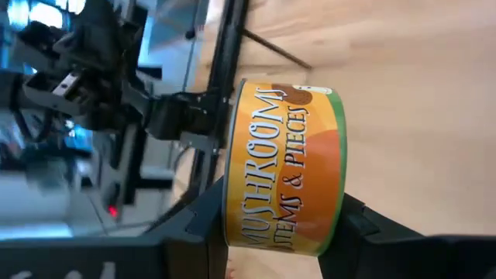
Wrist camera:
Query: In this image, is the can narrower than 63 millimeters? Answer yes or no.
Result: yes
Query: Please, the length of the can in mm? Just the number.
Result: 53
Query: Find the distance between the can and the camera. (in mm) Just the number.
Result: 70
